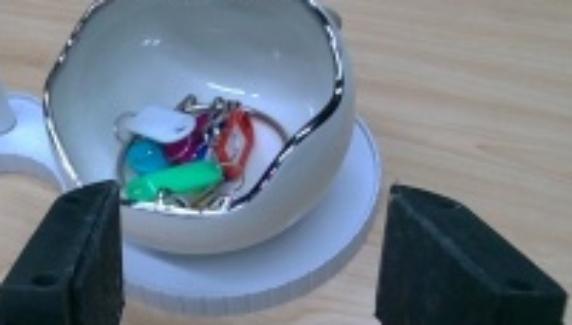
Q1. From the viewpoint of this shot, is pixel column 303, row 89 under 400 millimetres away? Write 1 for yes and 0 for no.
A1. 1

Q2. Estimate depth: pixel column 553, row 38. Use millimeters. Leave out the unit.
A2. 428

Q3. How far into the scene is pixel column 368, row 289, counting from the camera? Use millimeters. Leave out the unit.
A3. 293

